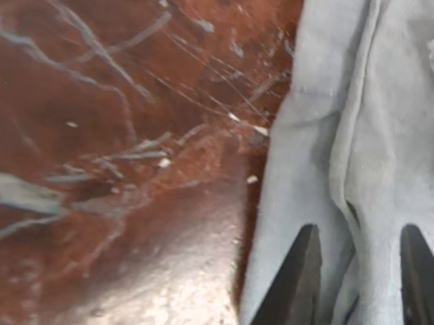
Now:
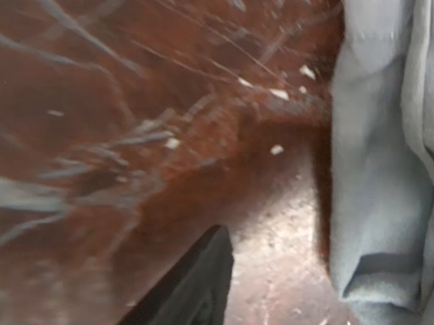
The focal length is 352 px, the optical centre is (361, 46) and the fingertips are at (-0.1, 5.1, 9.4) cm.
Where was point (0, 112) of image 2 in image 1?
[26, 118]
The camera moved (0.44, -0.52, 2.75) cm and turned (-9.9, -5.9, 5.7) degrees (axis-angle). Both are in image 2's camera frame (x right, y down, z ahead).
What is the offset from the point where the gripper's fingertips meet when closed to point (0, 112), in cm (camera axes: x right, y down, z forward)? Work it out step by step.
Match in image 1: (26, 118)
Lens distortion: small
Corrected for the turn = (26, 118) rotated by (9.9, 5.9, -5.7) degrees = (101, 80)
Shift in x = 101 - 0 = 101 px
Pixels from centre = 101 - 361 = -260 px
Depth = (focal length * move right - pixels from centre * move ahead) / shift = (352 * 0.44 - (-260) * 2.75) / 101 = (154.88 - (-715)) / 101 = 869.88 / 101 = 8.6 cm
Right of the camera = (x - centre x) * depth / focal length = (0 - 361) * 8.6 / 352 = -8.8 cm
Down from the camera = (y - centre y) * depth / focal length = (112 - 46) * 8.6 / 352 = 1.6 cm
Offset = (right, down, depth) - fingertips = (-8.8, 1.6, 8.6) - (-0.1, 5.1, 9.4) = (-8.7, -3.5, -0.8) cm
Is that point where the fingertips would close? no
